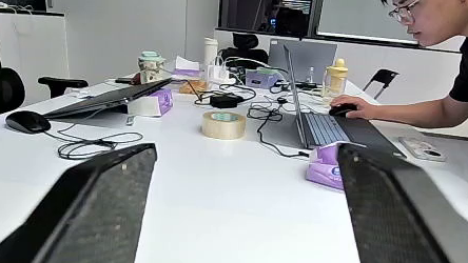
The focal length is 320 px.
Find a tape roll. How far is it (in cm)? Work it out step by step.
Pixel: (219, 125)
Edges: (202, 125), (245, 125)
Apparent size = 245 - 202 = 43 px
Real size ≈ 10.3 cm
Depth = focal length × real size / apparent size = 320 × 10.3 / 43 = 76.7 cm
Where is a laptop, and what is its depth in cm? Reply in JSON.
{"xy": [318, 128], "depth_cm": 88.8}
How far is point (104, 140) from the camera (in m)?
0.688
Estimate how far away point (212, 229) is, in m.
0.434
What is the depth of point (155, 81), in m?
1.056
